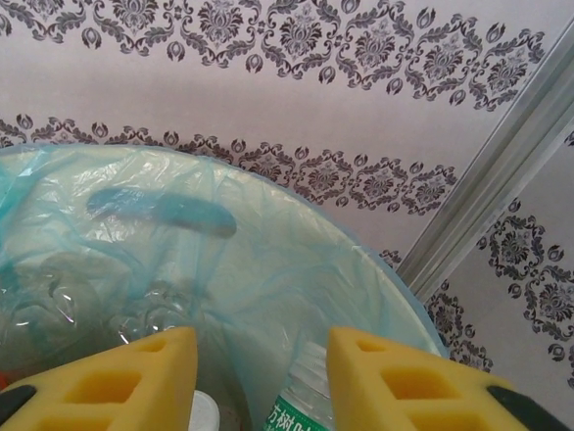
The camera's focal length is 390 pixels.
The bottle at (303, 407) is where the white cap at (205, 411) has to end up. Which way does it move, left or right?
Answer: right
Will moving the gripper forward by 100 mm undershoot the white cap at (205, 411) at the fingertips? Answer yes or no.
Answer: no
